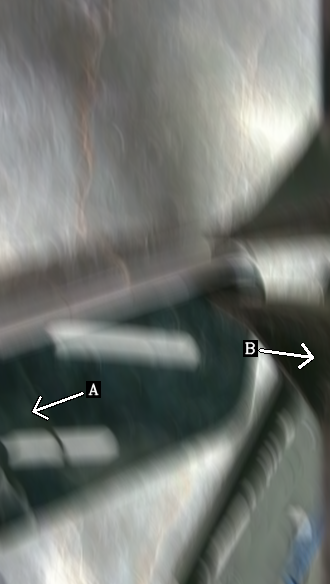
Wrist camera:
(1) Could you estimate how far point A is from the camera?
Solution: 0.148 metres
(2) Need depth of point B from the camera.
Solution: 0.081 metres
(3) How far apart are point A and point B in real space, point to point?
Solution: 0.091 metres
